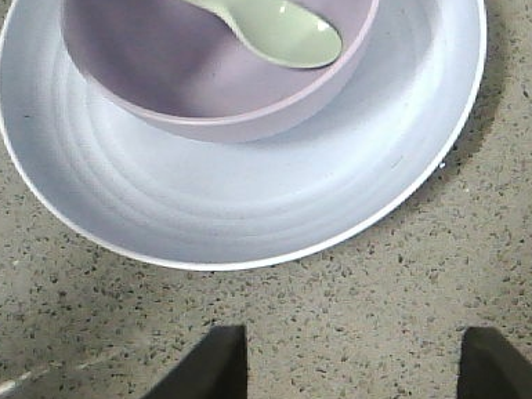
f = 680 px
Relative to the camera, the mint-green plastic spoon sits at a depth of 32.5 cm.
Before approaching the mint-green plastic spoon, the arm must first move 3.3 cm left and 3.1 cm up.
